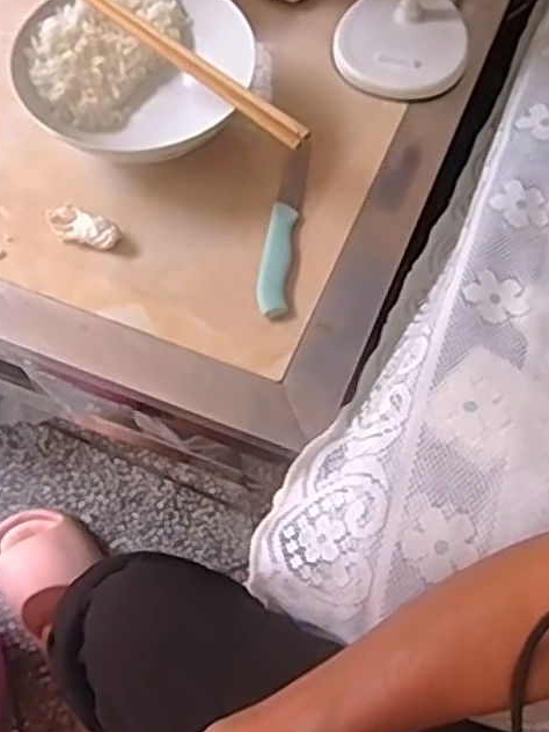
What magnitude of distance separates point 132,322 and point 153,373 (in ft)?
0.132

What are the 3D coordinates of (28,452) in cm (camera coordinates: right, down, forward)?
(-31.4, 11.2, 104.1)

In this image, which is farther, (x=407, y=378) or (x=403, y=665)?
(x=407, y=378)

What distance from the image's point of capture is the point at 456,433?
1.442 ft

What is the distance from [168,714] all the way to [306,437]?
17.5 centimetres

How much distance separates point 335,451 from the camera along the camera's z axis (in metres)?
0.474

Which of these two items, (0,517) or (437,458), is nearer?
(437,458)

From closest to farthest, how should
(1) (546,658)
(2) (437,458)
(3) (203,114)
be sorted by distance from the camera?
(1) (546,658) < (2) (437,458) < (3) (203,114)

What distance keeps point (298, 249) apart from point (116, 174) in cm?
13.7

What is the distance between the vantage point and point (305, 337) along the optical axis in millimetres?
507

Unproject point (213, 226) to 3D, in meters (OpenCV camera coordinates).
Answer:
(-0.040, -0.093, 0.554)

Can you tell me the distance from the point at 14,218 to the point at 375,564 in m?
0.335

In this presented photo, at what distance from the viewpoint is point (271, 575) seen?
43.5 cm

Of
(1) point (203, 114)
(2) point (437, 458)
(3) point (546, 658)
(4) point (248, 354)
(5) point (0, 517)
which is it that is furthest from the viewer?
(5) point (0, 517)

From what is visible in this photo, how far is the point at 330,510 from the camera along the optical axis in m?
0.440

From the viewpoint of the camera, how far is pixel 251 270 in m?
0.536

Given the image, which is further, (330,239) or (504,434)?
(330,239)

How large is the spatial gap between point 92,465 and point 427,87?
64.8 centimetres

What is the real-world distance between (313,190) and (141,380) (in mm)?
182

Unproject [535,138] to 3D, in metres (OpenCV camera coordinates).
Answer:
(0.183, -0.158, 0.566)

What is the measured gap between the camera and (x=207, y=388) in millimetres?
498

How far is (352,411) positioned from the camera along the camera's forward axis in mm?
500

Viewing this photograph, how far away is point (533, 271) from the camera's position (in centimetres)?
51.2
